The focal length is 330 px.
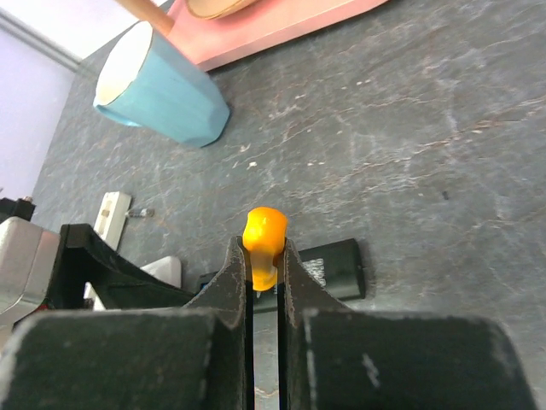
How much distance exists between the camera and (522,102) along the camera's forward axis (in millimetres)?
196

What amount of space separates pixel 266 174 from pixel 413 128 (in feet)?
0.42

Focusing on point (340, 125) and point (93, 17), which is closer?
point (340, 125)

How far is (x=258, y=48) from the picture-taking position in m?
0.34

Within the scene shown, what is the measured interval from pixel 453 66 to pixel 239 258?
20.7cm

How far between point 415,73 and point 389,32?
0.169 feet

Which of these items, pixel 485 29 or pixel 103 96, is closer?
pixel 485 29

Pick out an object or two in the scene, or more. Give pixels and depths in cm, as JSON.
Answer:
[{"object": "screwdriver", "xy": [264, 232], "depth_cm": 11.6}]

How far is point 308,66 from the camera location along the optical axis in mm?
314

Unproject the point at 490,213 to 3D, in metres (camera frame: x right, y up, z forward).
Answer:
(0.124, -0.005, 0.188)

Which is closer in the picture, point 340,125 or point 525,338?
point 525,338

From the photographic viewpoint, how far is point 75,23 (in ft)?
2.31

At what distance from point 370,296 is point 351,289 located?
0.01 m

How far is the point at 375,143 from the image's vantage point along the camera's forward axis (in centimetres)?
24.5

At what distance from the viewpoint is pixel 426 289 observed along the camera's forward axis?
0.640 ft

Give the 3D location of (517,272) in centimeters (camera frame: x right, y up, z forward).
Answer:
(12.8, -3.5, 17.2)

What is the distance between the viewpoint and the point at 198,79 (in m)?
0.31

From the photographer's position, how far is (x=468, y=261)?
0.19m
